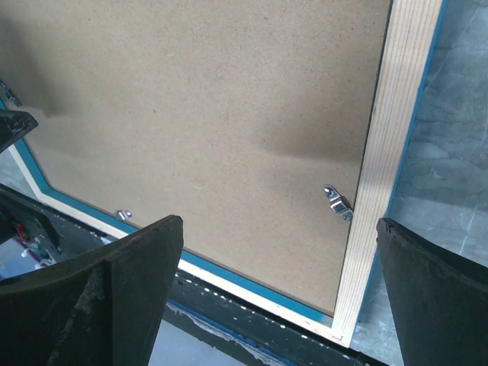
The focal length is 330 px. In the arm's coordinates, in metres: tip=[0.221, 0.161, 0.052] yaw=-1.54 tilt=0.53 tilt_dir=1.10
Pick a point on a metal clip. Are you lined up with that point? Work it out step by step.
Metal clip: at (340, 205)
Spot straight below the gripper: (314, 178)
Gap right in the picture ≈ 0.016 m
Gap up in the picture ≈ -0.011 m
Picture right, in the arm's axes = (cos(yaw), sin(yaw)) = (cos(-1.54), sin(-1.54)) = (0.031, -1.000)
Picture up, in the arm's axes = (-sin(yaw), cos(yaw)) = (1.000, 0.031)
Move = gap right * picture right + gap up * picture up = 0.016 * (0.031, -1.000) + (-0.011) * (1.000, 0.031) = (-0.011, -0.016) m
Target = tip + move = (0.221, 0.161) + (-0.011, -0.016) = (0.210, 0.145) m
Distance to move = sqrt((-0.011)^2 + (-0.016)^2) = 0.019 m
Lined up (within 0.02 m)? 0.019 < 0.02, so yes
